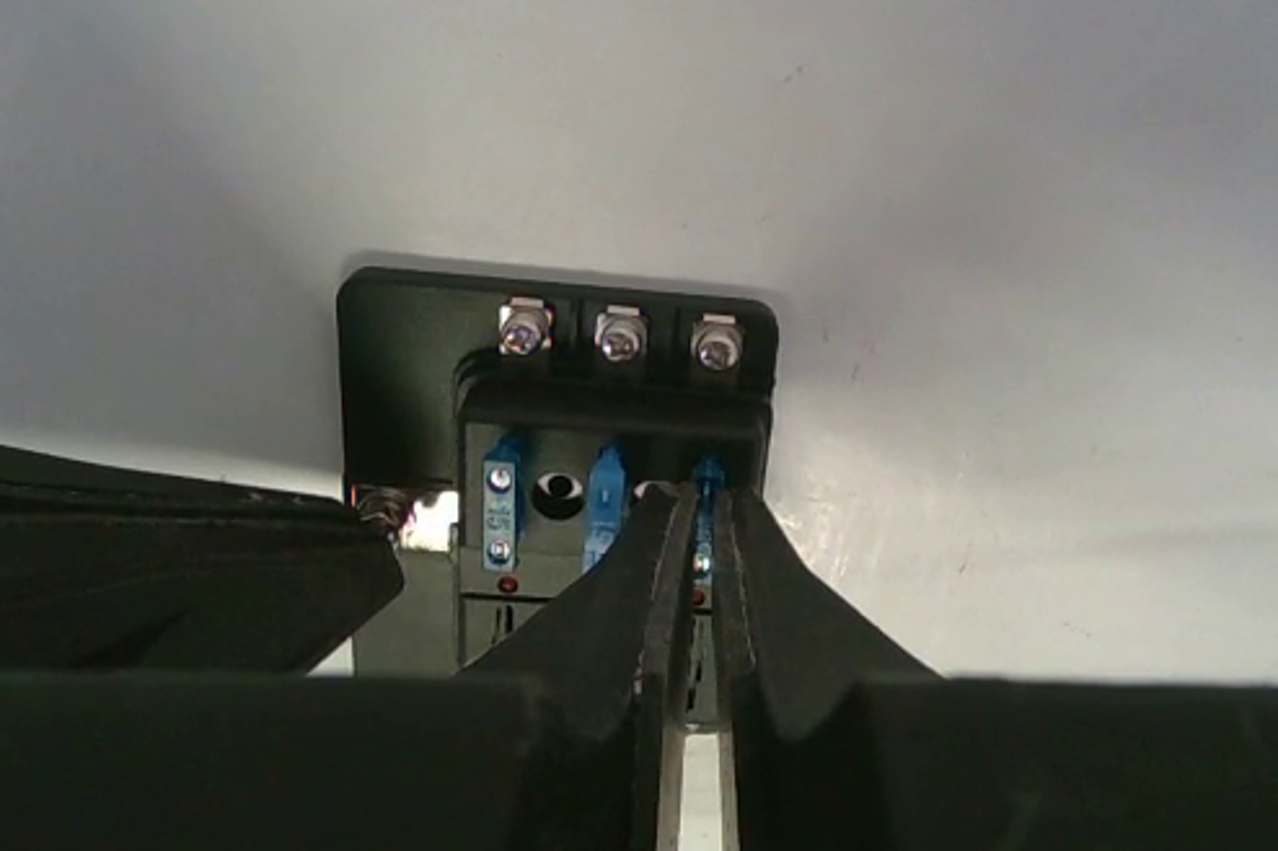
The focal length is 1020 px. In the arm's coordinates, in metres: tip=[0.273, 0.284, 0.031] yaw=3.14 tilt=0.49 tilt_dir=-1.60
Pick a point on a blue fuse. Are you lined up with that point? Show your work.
Blue fuse: at (606, 482)
Spot straight below the gripper: (686, 436)
Error right in the picture ≈ -0.012 m
Error up in the picture ≈ 0.001 m
Picture right, in the arm's axes = (cos(yaw), sin(yaw)) = (cos(3.14), sin(3.14)) = (-1.000, 0.002)
Picture up, in the arm's axes = (-sin(yaw), cos(yaw)) = (-0.002, -1.000)
Move = error right × picture right + error up × picture up = -0.012 × (-1.000, 0.002) + 0.001 × (-0.002, -1.000) = (0.012, -0.001) m
Goal = tip + move = (0.273, 0.284) + (0.012, -0.001) = (0.285, 0.283) m
Distance to move = √(0.012² + (-0.001)²) = 0.012 m
Lined up (within 0.02 m)? 0.012 < 0.02, so yes
